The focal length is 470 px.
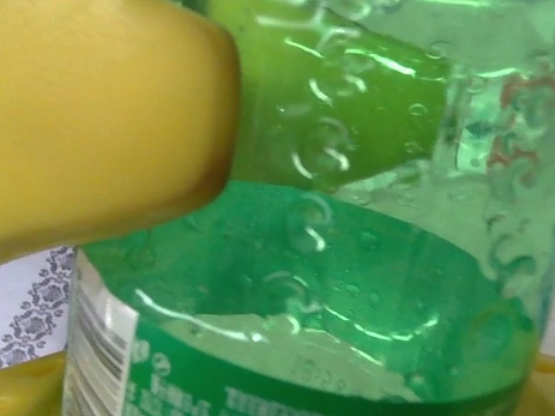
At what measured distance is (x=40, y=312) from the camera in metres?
0.798

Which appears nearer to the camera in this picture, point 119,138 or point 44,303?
point 119,138

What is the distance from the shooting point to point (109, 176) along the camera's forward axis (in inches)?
1.53

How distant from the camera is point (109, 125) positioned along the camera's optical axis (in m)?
0.038

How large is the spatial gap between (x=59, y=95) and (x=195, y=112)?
0.011m

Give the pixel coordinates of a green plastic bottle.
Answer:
[363, 257]

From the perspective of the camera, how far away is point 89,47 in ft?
0.121

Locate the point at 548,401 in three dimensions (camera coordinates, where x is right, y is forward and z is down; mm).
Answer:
(39, 68, 28)

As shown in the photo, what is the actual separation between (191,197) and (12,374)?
5.9cm

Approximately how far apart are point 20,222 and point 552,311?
40.2cm

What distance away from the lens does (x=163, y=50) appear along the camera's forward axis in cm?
3.8

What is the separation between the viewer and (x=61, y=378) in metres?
0.077

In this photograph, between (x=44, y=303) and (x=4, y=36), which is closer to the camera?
(x=4, y=36)

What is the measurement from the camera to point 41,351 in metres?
0.819

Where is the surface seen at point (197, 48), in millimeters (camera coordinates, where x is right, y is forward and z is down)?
(-7, 38, -13)

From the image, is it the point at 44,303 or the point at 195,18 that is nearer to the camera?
the point at 195,18

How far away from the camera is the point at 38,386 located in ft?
0.244
